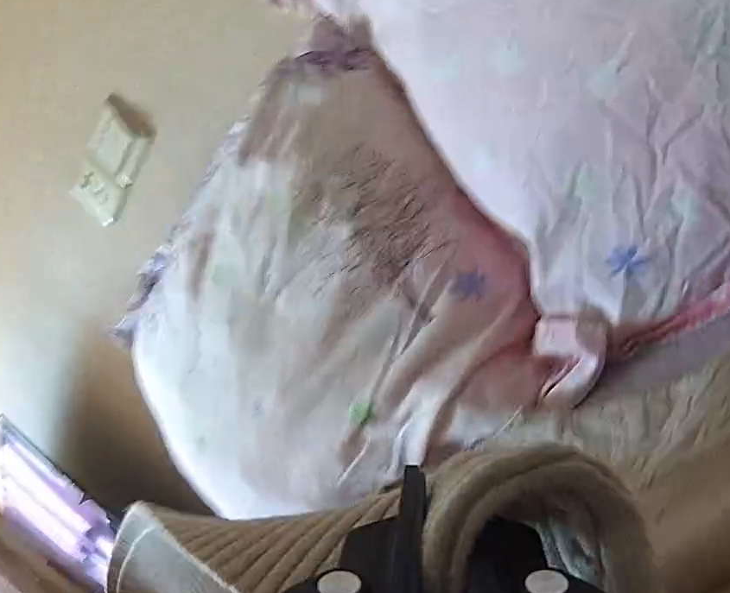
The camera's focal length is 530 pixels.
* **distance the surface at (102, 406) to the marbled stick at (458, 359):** Not visible
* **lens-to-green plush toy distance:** Green plush toy not visible
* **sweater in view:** Yes
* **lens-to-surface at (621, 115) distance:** 9.0 in
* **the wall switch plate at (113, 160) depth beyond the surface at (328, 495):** 5.5 in
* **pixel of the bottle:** Bottle not visible
